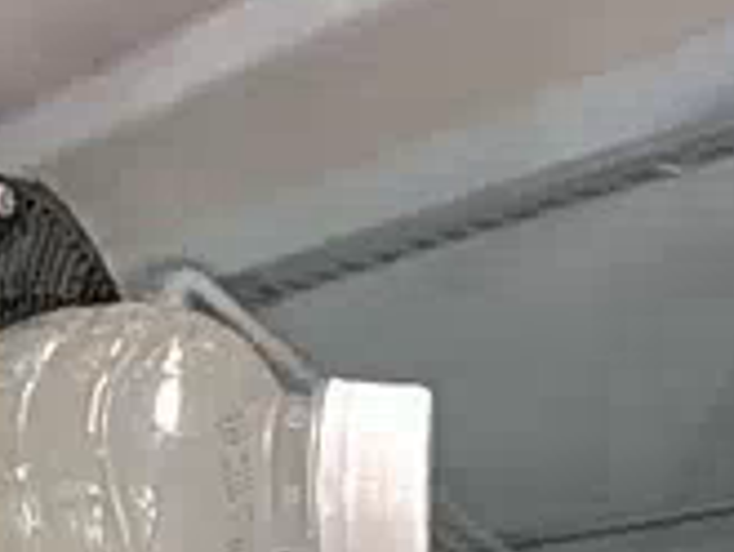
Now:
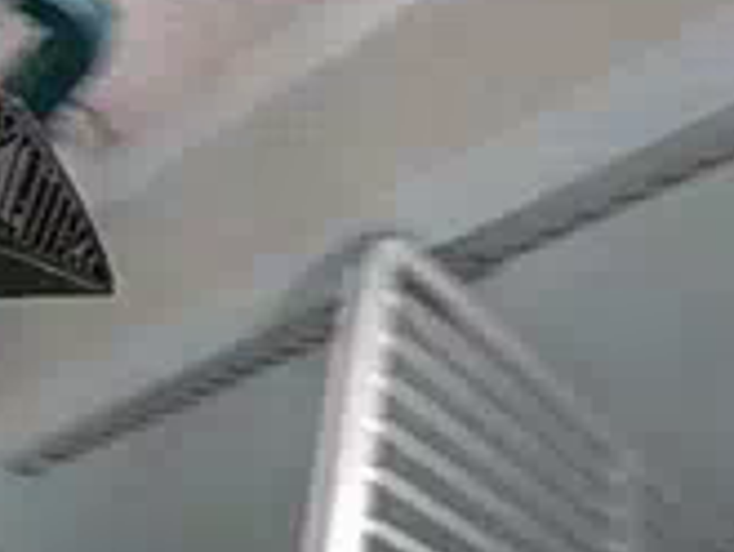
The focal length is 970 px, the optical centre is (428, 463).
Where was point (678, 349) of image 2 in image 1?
[436, 377]
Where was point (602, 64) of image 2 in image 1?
[363, 152]
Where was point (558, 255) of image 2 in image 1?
[331, 294]
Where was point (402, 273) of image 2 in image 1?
[193, 296]
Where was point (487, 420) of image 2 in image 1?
hidden
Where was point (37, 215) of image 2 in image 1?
moved
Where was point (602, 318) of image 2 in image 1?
[371, 347]
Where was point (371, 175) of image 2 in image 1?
[167, 215]
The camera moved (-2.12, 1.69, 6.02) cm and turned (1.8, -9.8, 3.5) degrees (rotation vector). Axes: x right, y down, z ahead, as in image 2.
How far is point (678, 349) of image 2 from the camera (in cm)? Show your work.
Same point in image 1: (436, 377)
Lens distortion: small
With the camera's turn undone = (436, 377) rotated by (-1.8, 9.8, -3.5) degrees = (599, 401)
Shift in x = 599 - 678 = -79 px
Pixels from centre = 599 - 428 = 171 px
Depth = (focal length × move right - pixels from centre × move ahead) / shift = (970 × (-2.12) - 171 × 6.02) / (-79) = (-2056.4 - 1029.42) / (-79) = -3085.82 / (-79) = 39.1 cm
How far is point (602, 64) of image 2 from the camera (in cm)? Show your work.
Same point in image 1: (363, 152)
Lens distortion: small
With the camera's turn undone = (363, 152) rotated by (-1.8, 9.8, -3.5) degrees = (511, 184)
Shift in y = 184 - 64 = 120 px
Pixels from centre = 184 - 463 = -279 px
Depth = (focal length × move down - pixels from centre × move ahead) / shift = (970 × 1.69 - (-279) × 6.02) / 120 = (1639.3 - (-1679.58)) / 120 = 3318.88 / 120 = 27.7 cm
